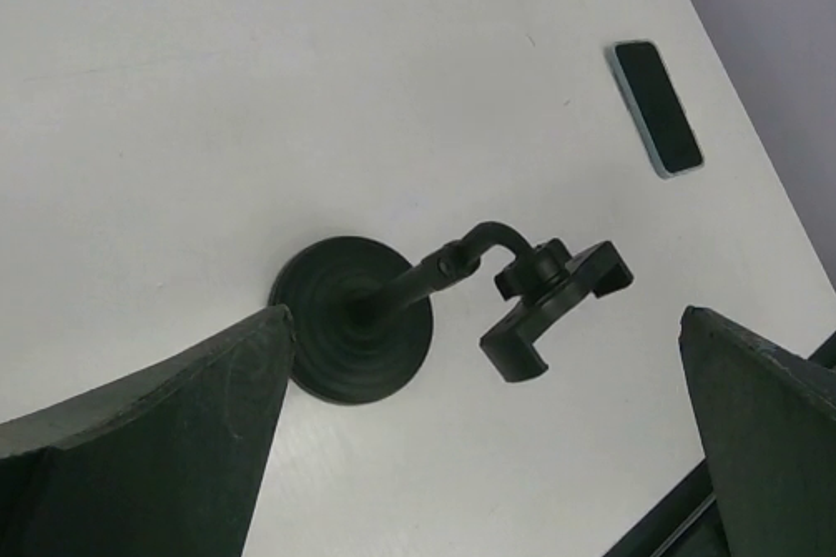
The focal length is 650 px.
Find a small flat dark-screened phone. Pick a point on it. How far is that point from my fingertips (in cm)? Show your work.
Where the fingertips would meet: pixel (485, 321), depth ≈ 14.9 cm
Small flat dark-screened phone: pixel (655, 108), depth ≈ 68.2 cm
Ahead = object depth - fingertip depth = 68.2 - 14.9 = 53.3 cm
Right of the fingertips ≈ 17.3 cm
Down from the fingertips ≈ -16.1 cm
Straight-line distance = √(ahead² + right² + down²) = √(53.3² + 17.3² + (-16.1)²) = 58.3 cm
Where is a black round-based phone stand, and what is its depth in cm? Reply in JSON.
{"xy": [353, 323], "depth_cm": 42.4}
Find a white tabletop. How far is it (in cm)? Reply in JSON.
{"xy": [208, 37], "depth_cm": 44.4}
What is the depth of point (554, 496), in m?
0.484
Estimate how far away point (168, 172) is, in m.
0.403
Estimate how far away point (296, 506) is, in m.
0.387
